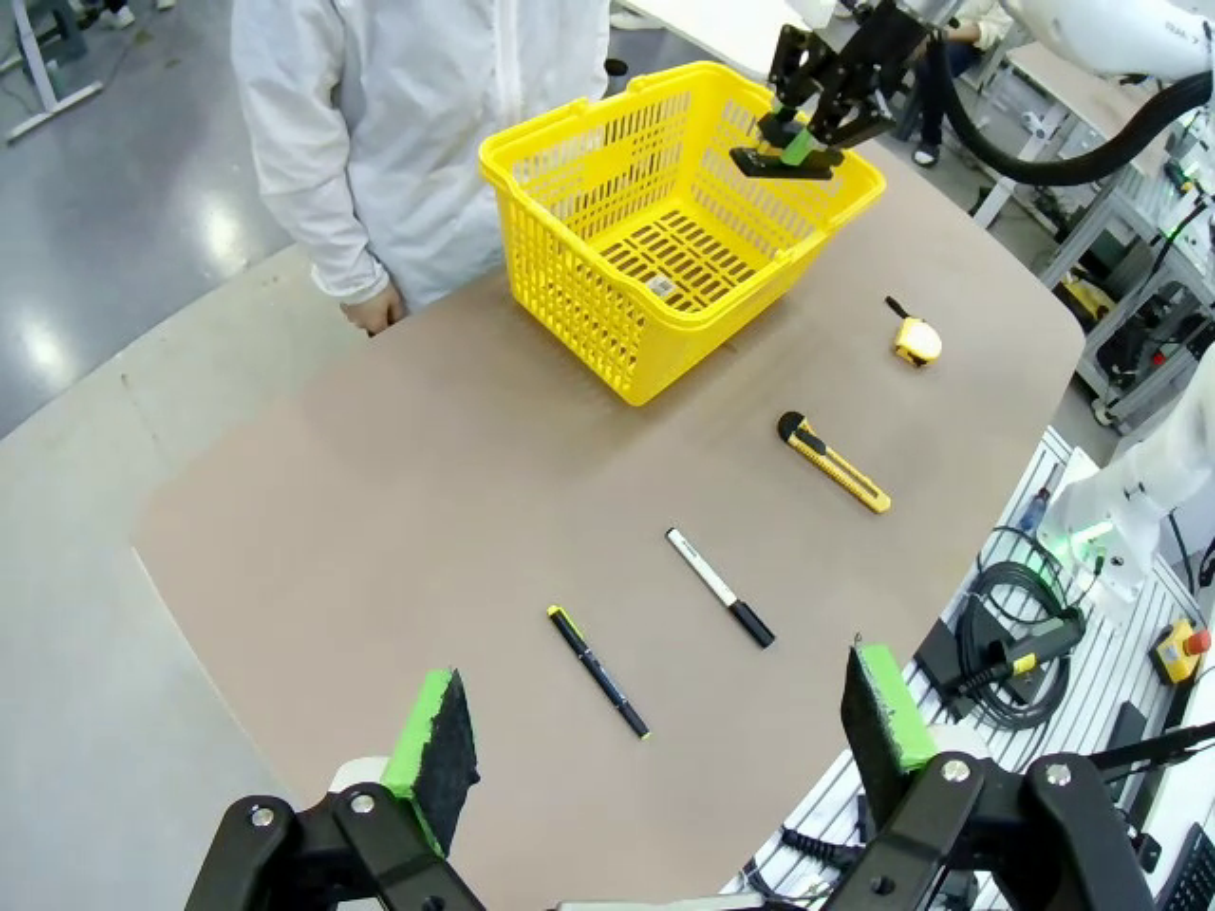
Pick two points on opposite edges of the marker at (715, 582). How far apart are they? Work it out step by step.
Actual span: about 13.7 cm
Edges: (669, 530), (769, 643)
Span in the image = sqrt((769 - 669)^2 + (643 - 530)^2) = 151 px
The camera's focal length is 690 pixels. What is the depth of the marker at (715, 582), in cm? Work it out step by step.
Depth = focal length * actual span / span in the image = 690 * 13.7 / 151 = 62.6 cm
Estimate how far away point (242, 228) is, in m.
1.844
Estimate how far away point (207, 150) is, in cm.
198.5
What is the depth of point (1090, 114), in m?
1.468
